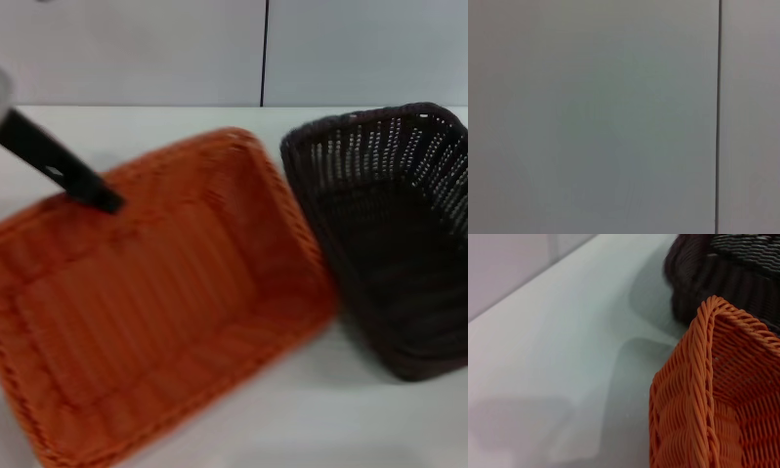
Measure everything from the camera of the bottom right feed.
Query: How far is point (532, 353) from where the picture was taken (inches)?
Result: 14.6
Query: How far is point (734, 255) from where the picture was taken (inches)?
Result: 20.5
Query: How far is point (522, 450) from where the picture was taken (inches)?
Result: 12.3
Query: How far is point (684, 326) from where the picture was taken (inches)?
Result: 16.3
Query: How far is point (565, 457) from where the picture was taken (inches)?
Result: 12.3
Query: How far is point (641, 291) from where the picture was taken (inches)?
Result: 17.2
